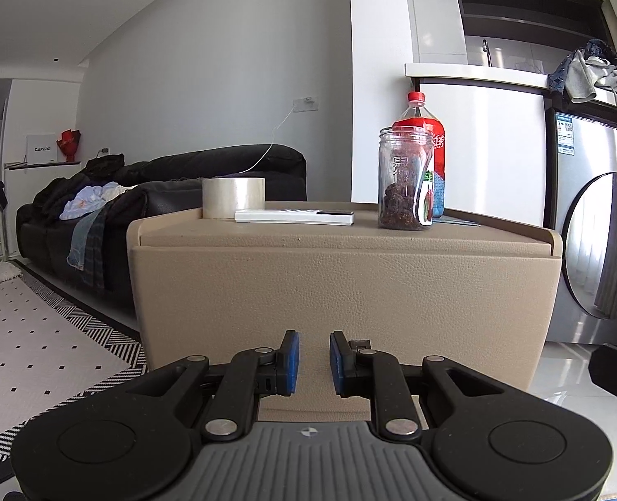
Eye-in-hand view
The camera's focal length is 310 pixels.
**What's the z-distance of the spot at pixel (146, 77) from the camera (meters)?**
~2.278 m

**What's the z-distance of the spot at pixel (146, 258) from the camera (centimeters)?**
~25.0 cm

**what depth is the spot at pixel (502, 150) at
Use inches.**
~33.2 in

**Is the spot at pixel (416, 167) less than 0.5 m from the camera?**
Yes

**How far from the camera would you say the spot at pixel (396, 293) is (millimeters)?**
~242 mm

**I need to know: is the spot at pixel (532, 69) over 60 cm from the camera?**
Yes

